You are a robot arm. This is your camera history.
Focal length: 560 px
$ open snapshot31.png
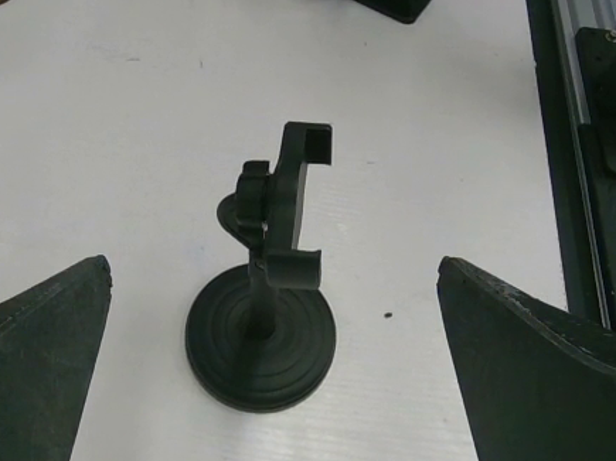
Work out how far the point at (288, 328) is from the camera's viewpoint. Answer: 42 cm
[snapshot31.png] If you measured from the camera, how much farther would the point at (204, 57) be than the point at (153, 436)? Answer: 17 cm
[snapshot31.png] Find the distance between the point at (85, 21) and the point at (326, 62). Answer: 26 cm
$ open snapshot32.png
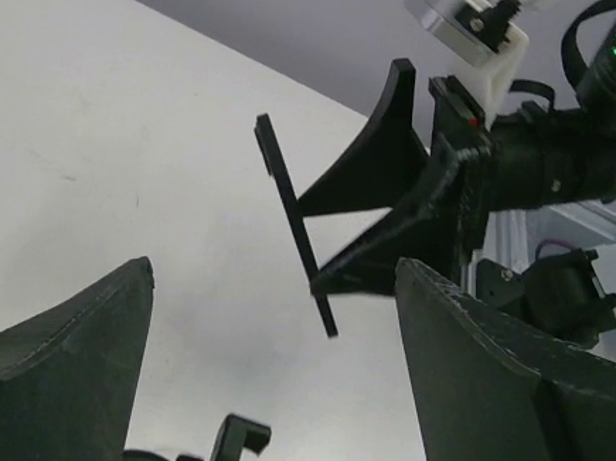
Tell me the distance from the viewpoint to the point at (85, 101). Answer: 58 cm
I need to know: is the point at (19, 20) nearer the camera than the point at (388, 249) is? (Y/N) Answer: N
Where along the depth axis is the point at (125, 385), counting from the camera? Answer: 12 cm
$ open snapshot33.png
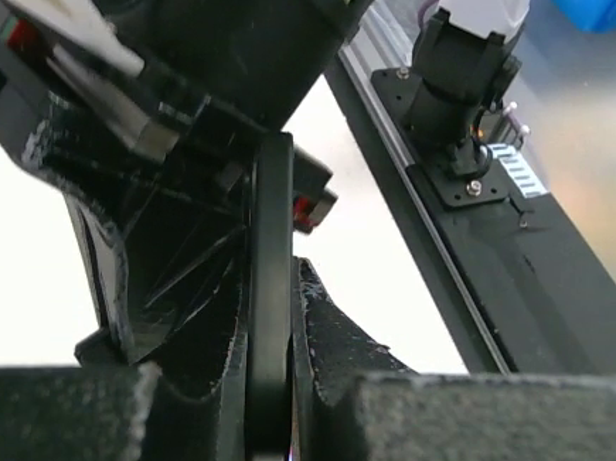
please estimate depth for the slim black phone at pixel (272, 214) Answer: 11 cm
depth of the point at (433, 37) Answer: 47 cm
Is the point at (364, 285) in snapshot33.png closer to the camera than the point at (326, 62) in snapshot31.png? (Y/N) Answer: Y
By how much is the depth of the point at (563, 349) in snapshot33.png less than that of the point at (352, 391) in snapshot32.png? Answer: 8 cm
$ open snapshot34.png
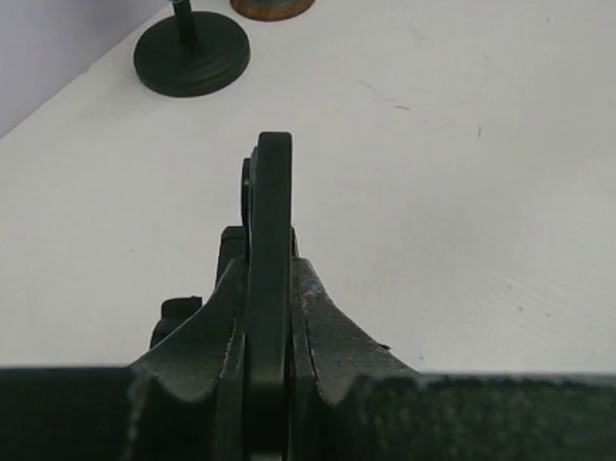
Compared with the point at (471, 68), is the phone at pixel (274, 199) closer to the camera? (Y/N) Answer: Y
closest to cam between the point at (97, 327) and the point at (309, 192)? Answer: The point at (97, 327)
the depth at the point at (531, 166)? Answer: 45 cm
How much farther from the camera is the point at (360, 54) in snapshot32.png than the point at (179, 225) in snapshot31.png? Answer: 29 cm
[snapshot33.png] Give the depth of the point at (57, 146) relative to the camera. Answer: 11 cm
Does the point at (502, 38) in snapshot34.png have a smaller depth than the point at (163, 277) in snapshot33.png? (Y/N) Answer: N
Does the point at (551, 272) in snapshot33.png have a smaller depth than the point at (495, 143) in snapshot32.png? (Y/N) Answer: N
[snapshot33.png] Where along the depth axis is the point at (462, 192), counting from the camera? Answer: 54 cm
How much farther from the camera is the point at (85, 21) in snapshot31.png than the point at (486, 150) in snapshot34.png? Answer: 10 cm
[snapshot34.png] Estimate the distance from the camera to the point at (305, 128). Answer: 48 cm
